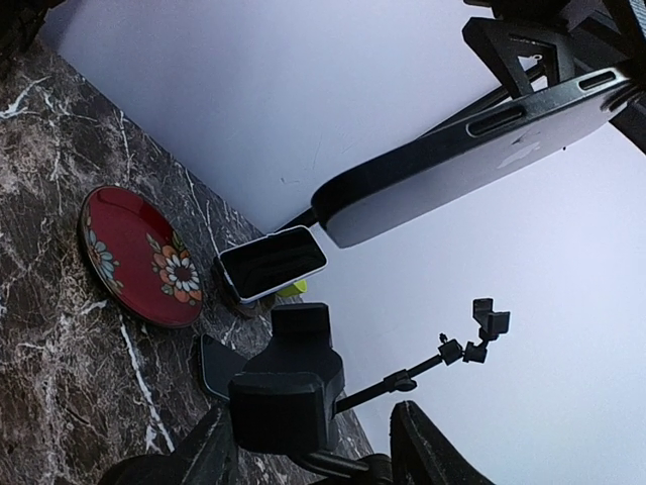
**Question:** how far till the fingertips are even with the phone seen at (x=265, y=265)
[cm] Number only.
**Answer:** 33.9

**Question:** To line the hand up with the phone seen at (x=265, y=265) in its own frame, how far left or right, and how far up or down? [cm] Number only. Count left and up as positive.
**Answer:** [+6.6, -13.6]

